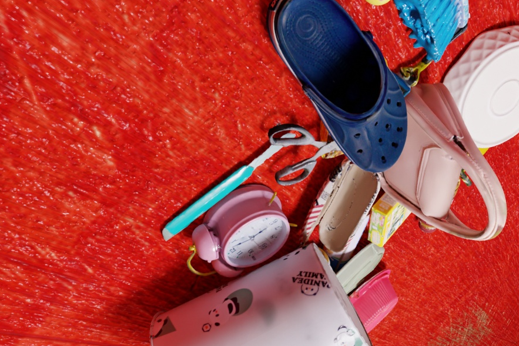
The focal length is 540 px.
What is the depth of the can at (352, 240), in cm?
92.2
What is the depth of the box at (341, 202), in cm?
83.2
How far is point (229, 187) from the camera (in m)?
0.701
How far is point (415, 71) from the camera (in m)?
0.737
